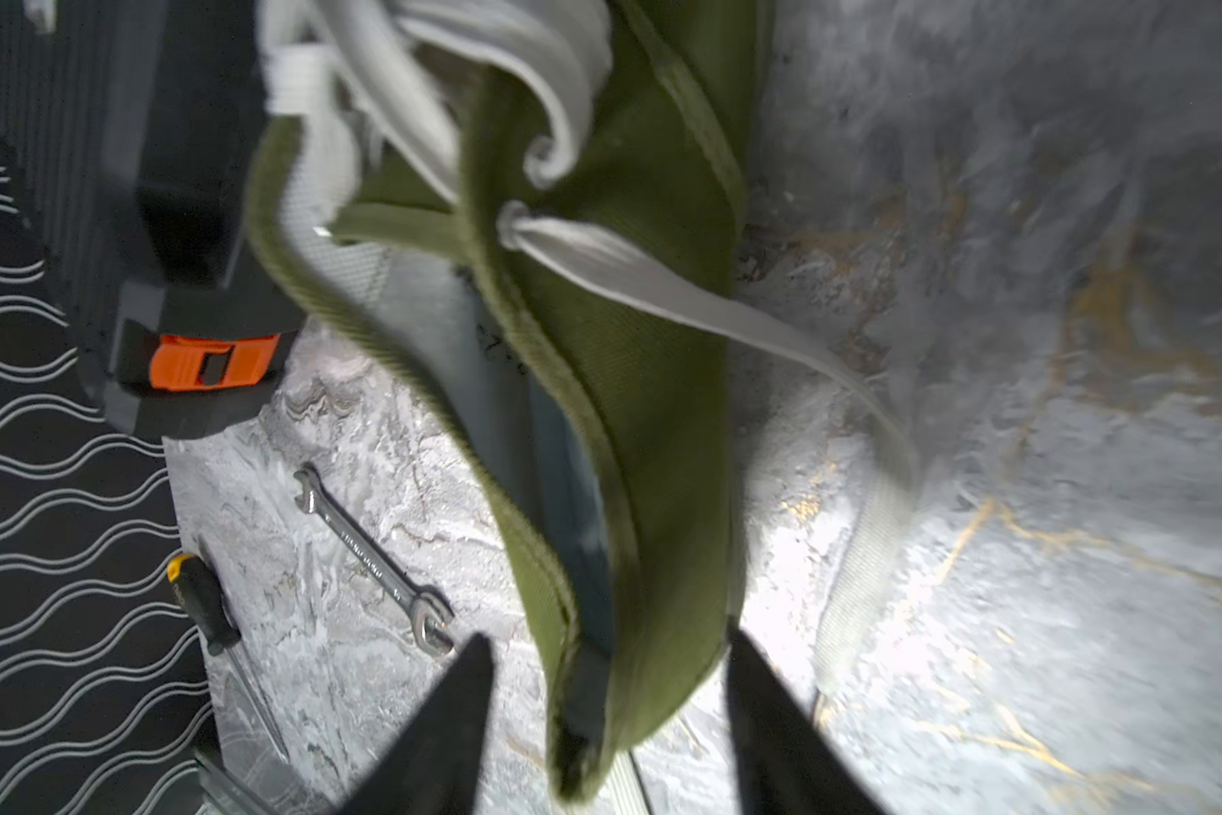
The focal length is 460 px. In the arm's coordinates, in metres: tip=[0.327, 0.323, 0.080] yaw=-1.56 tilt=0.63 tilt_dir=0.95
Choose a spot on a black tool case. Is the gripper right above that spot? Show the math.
Black tool case: at (121, 106)
Going straight down, the gripper lands at: (719, 539)
Error right in the picture ~ -0.242 m
Error up in the picture ~ 0.155 m
Picture right, in the arm's axes = (cos(yaw), sin(yaw)) = (cos(-1.56), sin(-1.56)) = (0.011, -1.000)
Picture up, in the arm's axes = (-sin(yaw), cos(yaw)) = (1.000, 0.011)
Move = error right * picture right + error up * picture up = -0.242 * (0.011, -1.000) + 0.155 * (1.000, 0.011) = (0.152, 0.244) m
Target = tip + move = (0.327, 0.323) + (0.152, 0.244) = (0.479, 0.567) m
Length of the move = sqrt(0.152**2 + 0.244**2) = 0.287 m
Lined up (within 0.02 m)? 0.287 >= 0.02, so no
